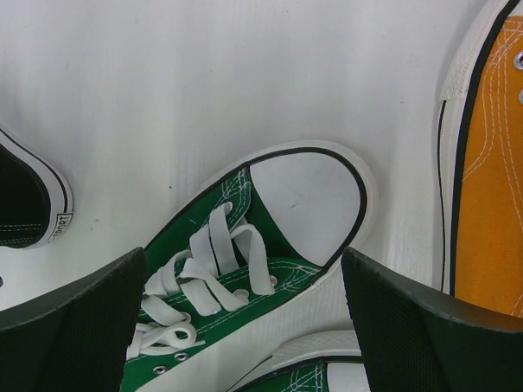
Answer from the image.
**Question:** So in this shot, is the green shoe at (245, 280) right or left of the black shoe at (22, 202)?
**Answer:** Right

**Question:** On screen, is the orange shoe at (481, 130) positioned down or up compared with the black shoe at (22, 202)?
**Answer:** Up

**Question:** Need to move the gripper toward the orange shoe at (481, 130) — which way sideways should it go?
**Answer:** Right

